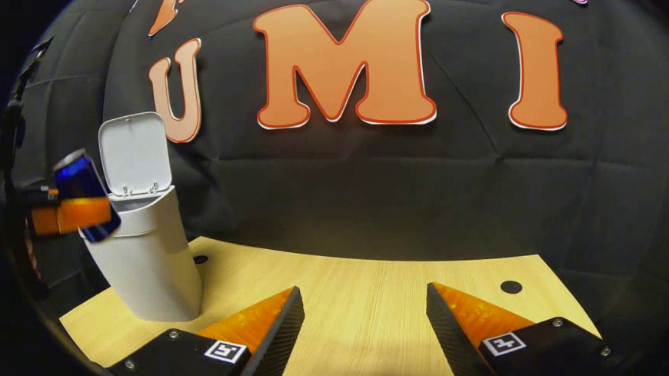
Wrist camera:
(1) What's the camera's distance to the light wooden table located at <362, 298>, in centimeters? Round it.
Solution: 45 cm
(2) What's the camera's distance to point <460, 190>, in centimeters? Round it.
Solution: 44 cm
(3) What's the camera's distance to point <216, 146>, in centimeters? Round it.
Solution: 55 cm
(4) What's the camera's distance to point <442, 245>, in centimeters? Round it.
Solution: 51 cm
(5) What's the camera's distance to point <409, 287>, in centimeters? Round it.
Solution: 47 cm
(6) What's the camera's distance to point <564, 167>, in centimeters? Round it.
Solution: 34 cm
